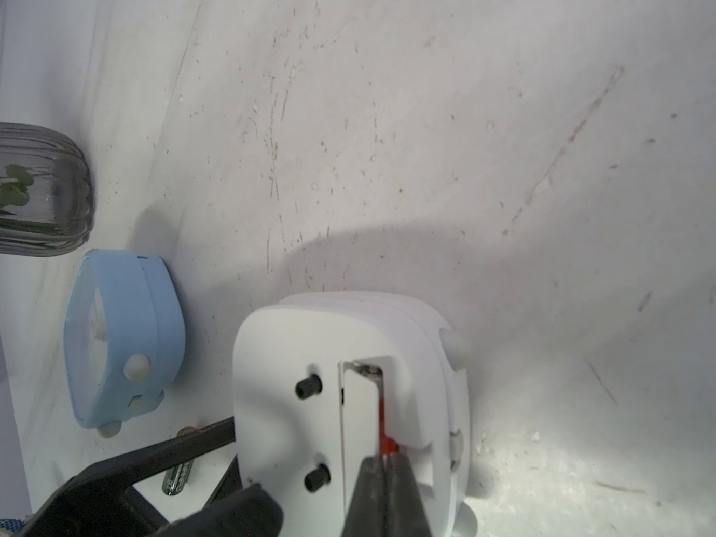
40 cm — is the blue alarm clock @ x=122, y=338 closer than that to the camera?
Answer:
yes
Is the spot at x=369, y=2 in front of the spot at x=285, y=136, as seen from the camera?
Answer:
yes
Quick one: the spot at x=623, y=412 or the spot at x=90, y=347, which is farther out from the camera?
Answer:
The spot at x=90, y=347 lies farther out.
I want the one farther from the camera, the spot at x=444, y=65 or the spot at x=637, y=229.
Answer:
The spot at x=444, y=65 is further.
Work out how far the spot at x=537, y=392 is from the camera's viewpoint. A rough figure will do.
Answer:
Around 11 cm.
Compute the norm of the vector from the blue alarm clock @ x=122, y=338 to the spot at x=444, y=65. A rough figure will do.
Answer:
Around 20 cm.
